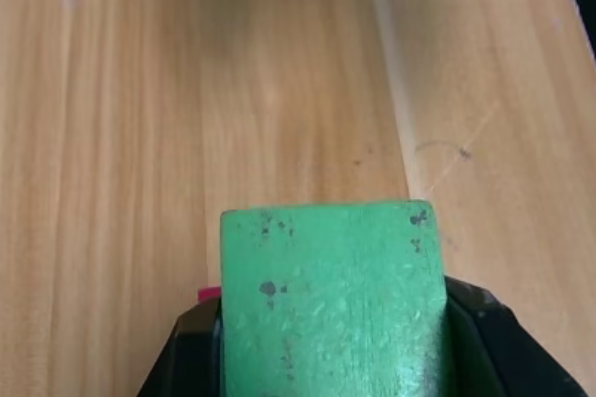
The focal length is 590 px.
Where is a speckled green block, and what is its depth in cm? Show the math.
Location: (333, 289)
Edge pixels: (225, 319), (445, 309)
Apparent size = √((445 - 225)² + (319 - 309)²) = 220 px
Real size ≈ 4.1 cm
Depth = focal length · real size / apparent size = 590 · 4.1 / 220 = 11.0 cm
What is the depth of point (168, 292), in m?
0.221
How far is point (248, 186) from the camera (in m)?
0.237
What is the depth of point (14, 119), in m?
0.245
